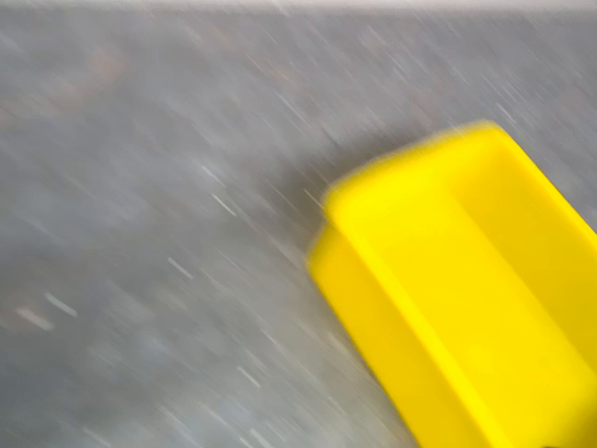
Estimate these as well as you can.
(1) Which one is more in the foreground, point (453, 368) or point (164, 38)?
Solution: Point (453, 368) is nearer.
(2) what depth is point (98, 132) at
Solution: Roughly 0.361 meters.
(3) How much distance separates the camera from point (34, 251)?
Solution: That's 0.301 meters.
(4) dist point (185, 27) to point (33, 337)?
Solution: ~0.297 meters
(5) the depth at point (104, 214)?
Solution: I'd say 0.329 meters.
